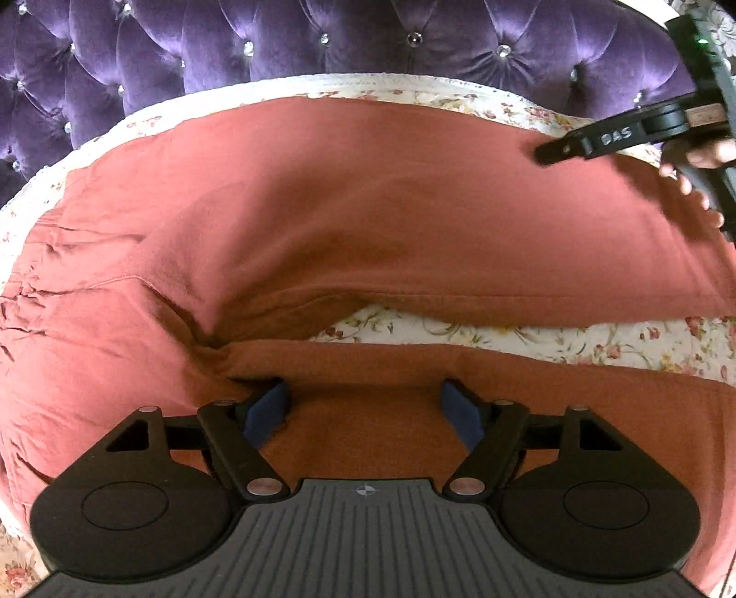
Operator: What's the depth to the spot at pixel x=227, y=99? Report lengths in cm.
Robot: In this image, the depth of the spot at pixel x=227, y=99 is roughly 30.6 centimeters.
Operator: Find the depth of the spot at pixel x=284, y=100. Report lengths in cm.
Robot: Looking through the camera, the spot at pixel x=284, y=100 is about 25.3 centimeters away.
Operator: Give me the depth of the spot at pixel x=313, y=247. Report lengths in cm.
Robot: Looking through the camera, the spot at pixel x=313, y=247 is about 16.4 centimeters away.
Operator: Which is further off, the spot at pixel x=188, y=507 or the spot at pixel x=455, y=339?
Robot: Depth comparison of the spot at pixel x=188, y=507 and the spot at pixel x=455, y=339: the farther is the spot at pixel x=455, y=339.
